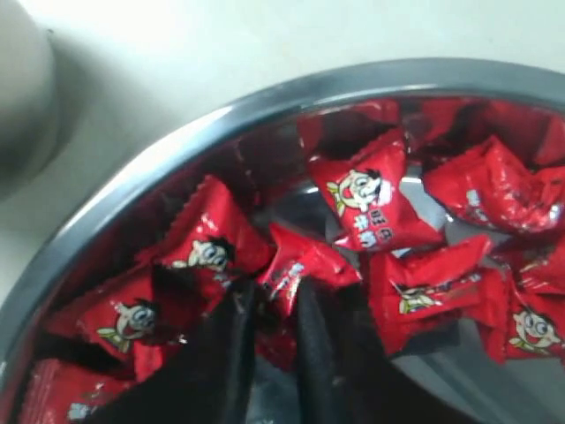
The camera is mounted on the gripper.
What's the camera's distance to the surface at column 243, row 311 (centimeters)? Around 9.5 centimeters.
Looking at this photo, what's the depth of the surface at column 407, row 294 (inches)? The camera is 4.9 inches from the surface at column 407, row 294.
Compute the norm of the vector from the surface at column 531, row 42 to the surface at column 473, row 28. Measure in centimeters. Just about 1.9 centimeters.
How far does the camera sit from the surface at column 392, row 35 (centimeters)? Roughly 14.3 centimeters.
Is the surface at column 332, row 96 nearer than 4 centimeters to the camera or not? no
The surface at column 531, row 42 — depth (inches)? 5.6 inches.
